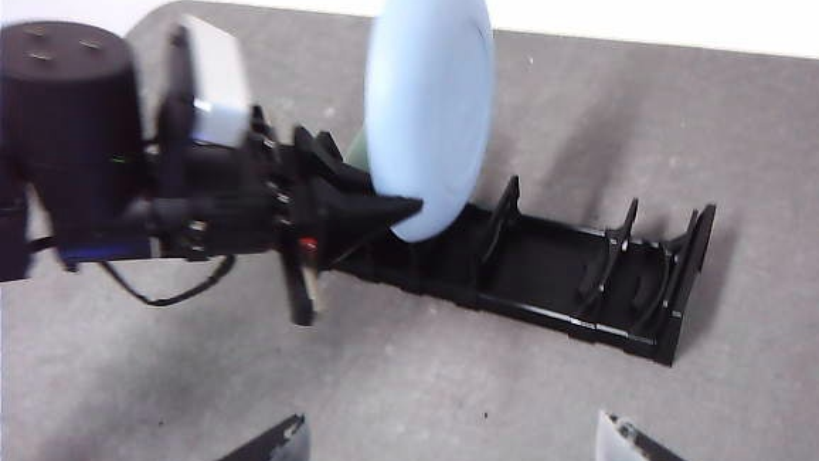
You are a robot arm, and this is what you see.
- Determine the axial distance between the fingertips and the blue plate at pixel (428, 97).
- 13.7 inches.
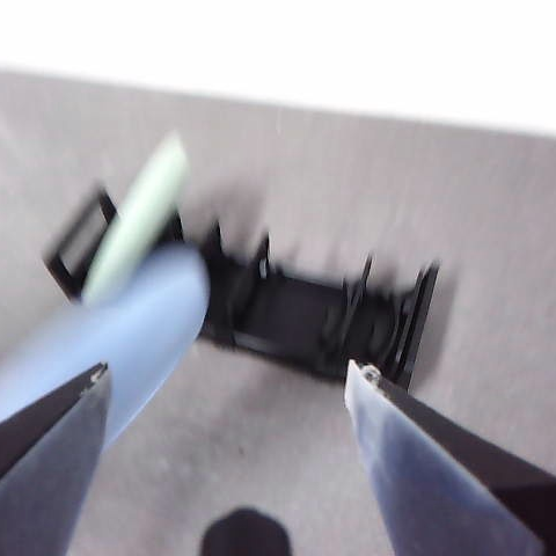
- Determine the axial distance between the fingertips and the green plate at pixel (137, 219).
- 14.3 inches.
